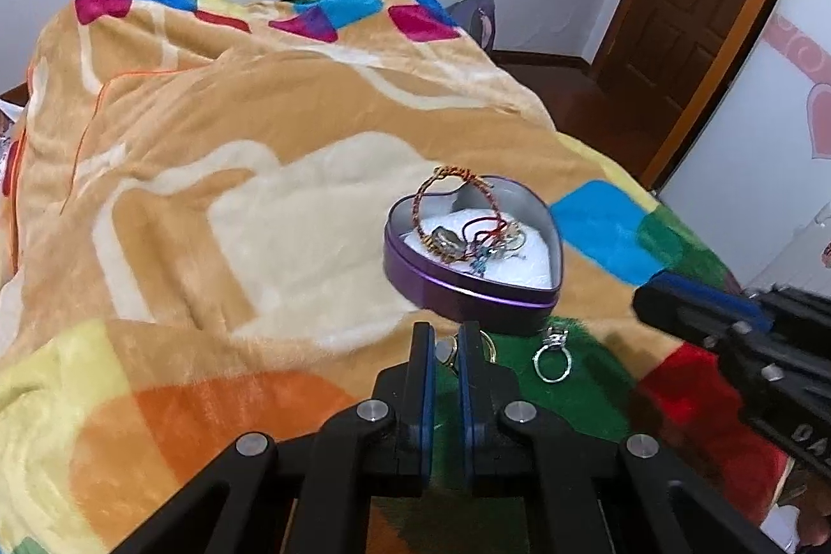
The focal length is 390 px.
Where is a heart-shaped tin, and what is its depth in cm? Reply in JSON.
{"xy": [472, 286], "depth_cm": 18.9}
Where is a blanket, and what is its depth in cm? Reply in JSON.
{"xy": [193, 221], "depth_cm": 20.2}
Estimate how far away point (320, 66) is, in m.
0.311
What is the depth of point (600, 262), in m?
0.255
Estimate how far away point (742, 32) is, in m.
0.751
